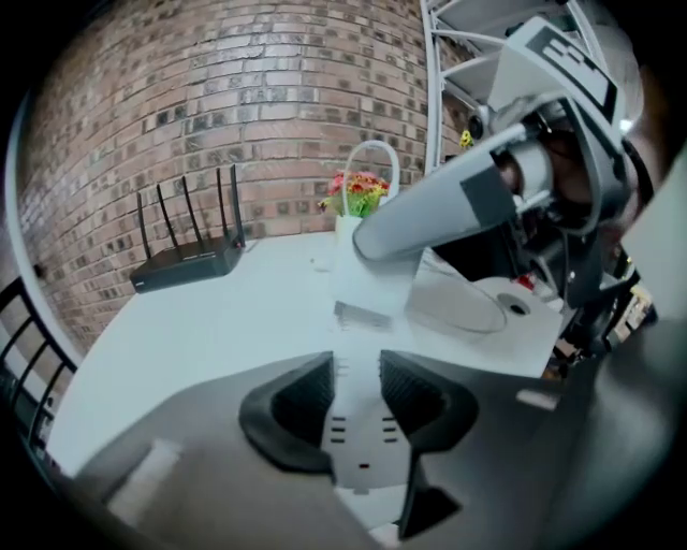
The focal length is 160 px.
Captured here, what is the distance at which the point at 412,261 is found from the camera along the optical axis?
3.85 inches

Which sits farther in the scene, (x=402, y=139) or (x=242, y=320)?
(x=402, y=139)

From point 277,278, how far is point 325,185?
0.37 metres

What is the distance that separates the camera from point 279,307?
0.672 ft

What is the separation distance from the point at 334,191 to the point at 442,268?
29.5 centimetres

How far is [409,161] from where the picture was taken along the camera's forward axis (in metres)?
0.53

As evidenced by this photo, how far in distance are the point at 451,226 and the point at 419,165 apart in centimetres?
68.4

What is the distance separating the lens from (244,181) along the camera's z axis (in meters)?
0.39

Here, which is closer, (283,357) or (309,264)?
(283,357)

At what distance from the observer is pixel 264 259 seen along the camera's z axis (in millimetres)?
342

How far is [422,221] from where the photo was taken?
65 mm

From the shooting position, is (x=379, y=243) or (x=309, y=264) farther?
(x=309, y=264)

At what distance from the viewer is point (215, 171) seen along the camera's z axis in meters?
0.35

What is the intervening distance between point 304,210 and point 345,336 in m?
0.45

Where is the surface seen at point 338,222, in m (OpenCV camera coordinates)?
(-0.024, -0.126, 0.396)

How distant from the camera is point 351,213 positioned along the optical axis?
1.197 feet

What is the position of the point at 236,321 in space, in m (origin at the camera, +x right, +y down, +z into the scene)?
(-0.142, 0.062, 0.177)
